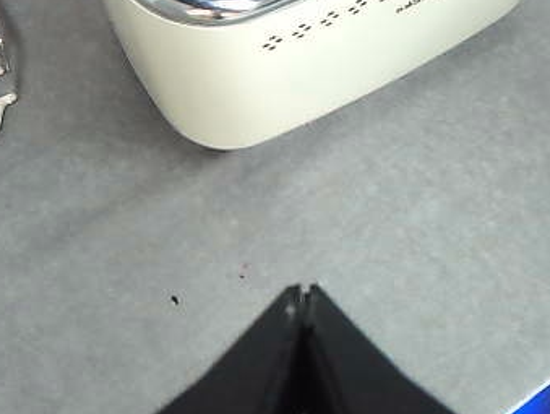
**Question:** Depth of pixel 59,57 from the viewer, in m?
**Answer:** Roughly 0.456 m.

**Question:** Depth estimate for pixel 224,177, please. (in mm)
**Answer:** Roughly 438 mm.

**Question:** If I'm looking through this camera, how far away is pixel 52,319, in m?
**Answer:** Roughly 0.417 m.

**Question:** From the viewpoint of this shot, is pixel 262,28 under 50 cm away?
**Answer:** Yes.

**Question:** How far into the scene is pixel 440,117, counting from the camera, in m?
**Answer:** Roughly 0.447 m.

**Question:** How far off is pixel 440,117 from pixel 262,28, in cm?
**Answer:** Roughly 19.8 cm.

